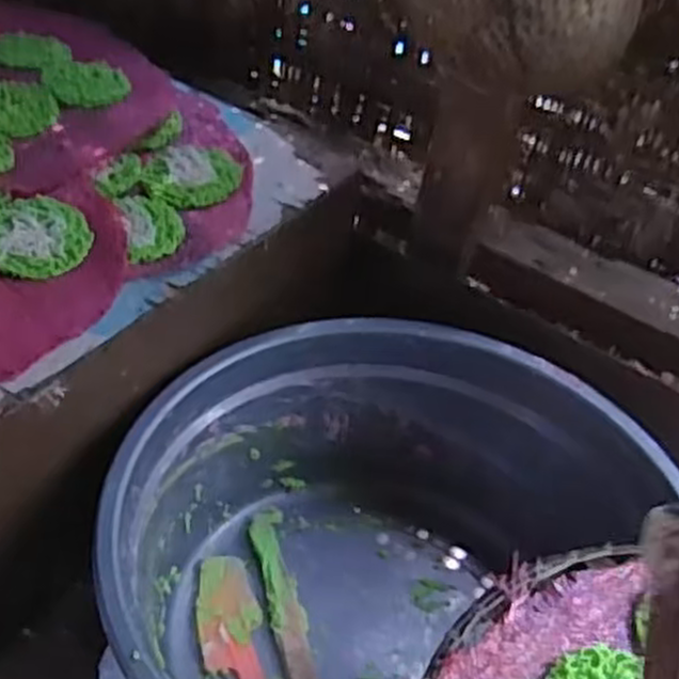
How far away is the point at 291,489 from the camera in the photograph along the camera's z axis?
2.520 ft

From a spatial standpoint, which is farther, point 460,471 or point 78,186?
point 460,471

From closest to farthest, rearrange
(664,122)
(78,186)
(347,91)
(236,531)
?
(78,186)
(236,531)
(664,122)
(347,91)

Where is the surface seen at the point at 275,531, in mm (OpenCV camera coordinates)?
(-58, 176, 737)

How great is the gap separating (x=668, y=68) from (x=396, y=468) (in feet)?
1.338

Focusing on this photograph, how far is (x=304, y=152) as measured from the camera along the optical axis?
2.495 ft

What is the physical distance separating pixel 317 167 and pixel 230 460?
263mm

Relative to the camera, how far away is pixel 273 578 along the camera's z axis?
691mm

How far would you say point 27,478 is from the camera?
1.846 feet

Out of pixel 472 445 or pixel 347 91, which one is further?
pixel 347 91

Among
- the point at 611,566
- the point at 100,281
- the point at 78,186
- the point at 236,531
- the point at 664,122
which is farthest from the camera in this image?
the point at 664,122

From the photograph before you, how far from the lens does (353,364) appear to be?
28.19 inches

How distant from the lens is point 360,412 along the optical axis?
74.4cm

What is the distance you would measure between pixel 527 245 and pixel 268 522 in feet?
1.206

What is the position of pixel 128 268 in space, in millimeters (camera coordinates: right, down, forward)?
(-156, -51, 609)

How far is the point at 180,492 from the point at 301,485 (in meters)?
0.150

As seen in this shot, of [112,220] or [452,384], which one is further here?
[452,384]

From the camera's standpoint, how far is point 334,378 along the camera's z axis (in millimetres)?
720

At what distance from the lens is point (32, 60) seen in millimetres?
783

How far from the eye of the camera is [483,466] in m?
0.738

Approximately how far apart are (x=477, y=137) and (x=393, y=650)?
16.81 inches

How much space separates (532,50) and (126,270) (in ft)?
1.056

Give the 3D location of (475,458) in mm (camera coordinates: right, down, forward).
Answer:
(118, 107, 739)
